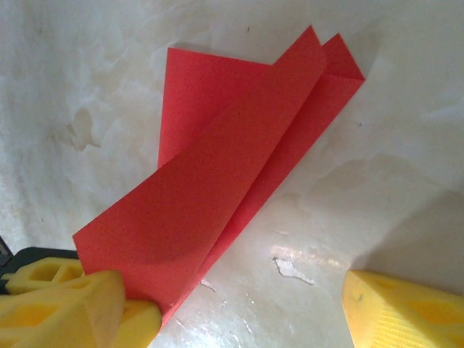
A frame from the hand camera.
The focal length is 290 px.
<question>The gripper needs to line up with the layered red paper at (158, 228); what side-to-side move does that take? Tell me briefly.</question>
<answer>Roughly 0.027 metres left.</answer>
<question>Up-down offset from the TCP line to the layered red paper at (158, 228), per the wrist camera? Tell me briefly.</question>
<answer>Just 0.012 metres up.</answer>
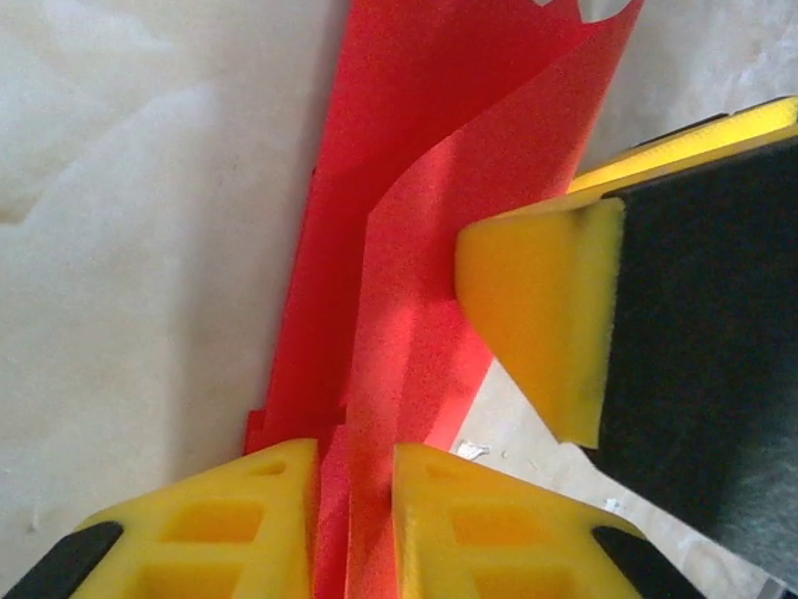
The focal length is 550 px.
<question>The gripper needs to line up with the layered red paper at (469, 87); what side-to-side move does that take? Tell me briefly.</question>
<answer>Roughly 0.023 metres right.</answer>
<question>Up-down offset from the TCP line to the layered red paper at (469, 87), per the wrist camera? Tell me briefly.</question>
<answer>Just 0.055 metres up.</answer>
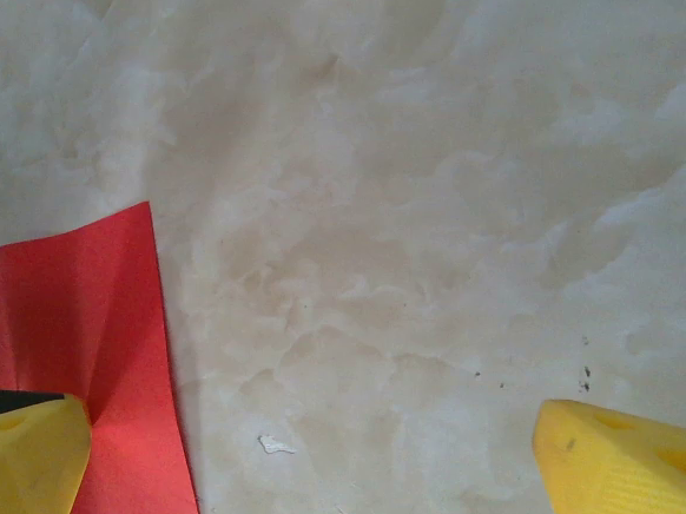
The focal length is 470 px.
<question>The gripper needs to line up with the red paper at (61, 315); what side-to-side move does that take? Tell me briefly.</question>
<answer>Roughly 0.135 metres left.</answer>
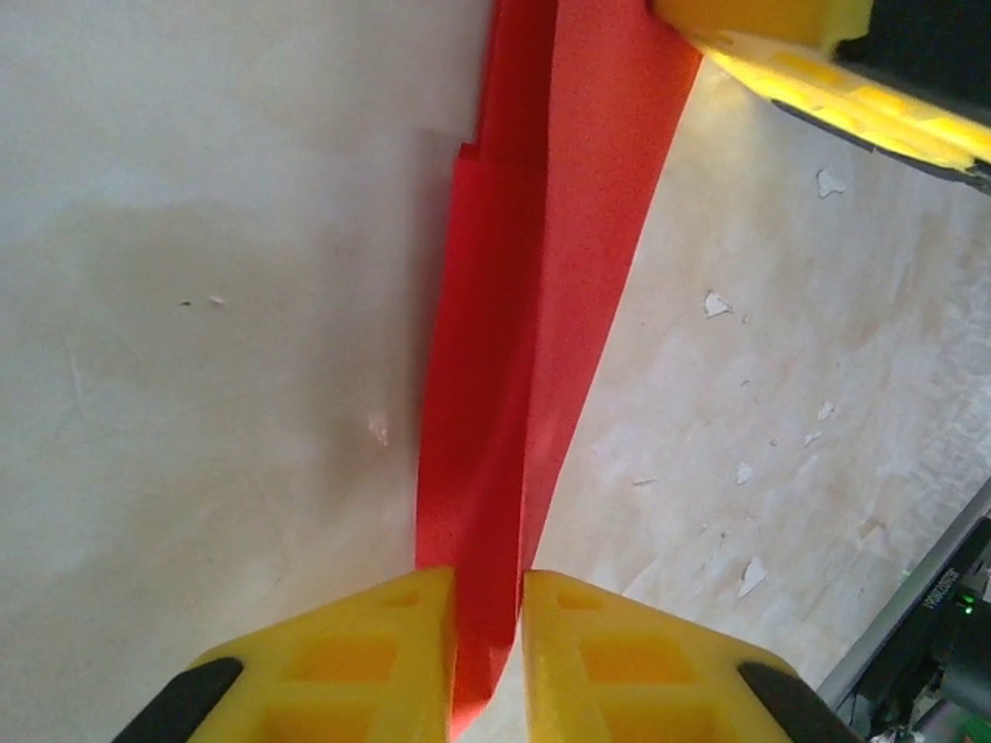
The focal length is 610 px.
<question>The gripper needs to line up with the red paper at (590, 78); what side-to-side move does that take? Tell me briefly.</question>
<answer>Roughly 0.015 metres right.</answer>
